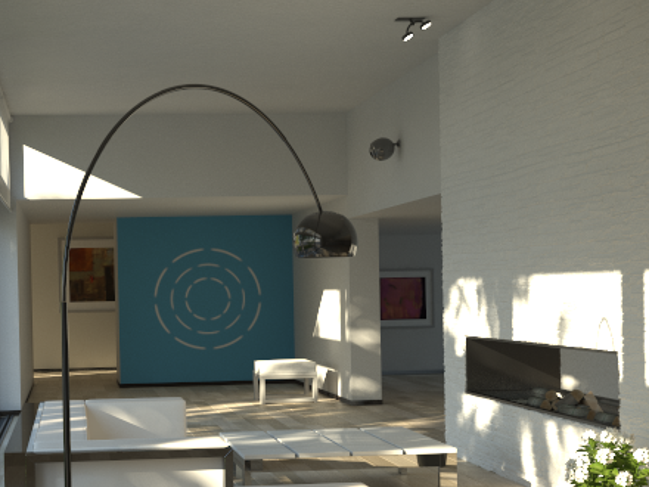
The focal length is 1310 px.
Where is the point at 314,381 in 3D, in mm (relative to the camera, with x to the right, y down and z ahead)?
(-106, 1490, 14132)

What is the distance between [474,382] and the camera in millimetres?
9282

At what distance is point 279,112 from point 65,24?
16.4ft

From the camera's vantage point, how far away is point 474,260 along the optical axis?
29.7 ft

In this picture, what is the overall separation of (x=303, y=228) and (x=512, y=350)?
4.05 meters

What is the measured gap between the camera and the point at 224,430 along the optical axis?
11436 millimetres

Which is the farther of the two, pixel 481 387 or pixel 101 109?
pixel 101 109

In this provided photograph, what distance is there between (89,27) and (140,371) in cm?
840

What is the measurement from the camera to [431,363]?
18536 millimetres

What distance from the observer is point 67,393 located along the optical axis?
4.36 metres

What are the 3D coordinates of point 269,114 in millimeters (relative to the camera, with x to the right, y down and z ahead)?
(-579, -1332, 13634)

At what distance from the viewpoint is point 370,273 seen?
1378cm

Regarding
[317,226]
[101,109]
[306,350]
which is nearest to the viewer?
[317,226]

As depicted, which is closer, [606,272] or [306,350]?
[606,272]

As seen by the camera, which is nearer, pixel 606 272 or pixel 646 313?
pixel 646 313

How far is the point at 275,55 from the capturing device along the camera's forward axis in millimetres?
10280

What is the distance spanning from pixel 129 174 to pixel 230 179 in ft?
3.45

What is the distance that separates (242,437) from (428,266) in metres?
10.6

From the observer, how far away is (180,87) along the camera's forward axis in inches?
194

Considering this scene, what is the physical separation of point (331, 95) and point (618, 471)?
23.0 feet

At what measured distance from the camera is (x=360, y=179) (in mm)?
13160

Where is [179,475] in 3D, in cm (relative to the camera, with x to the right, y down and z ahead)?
(-55, 88, 490)

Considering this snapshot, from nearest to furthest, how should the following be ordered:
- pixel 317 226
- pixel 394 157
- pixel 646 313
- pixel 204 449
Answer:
pixel 204 449 → pixel 317 226 → pixel 646 313 → pixel 394 157
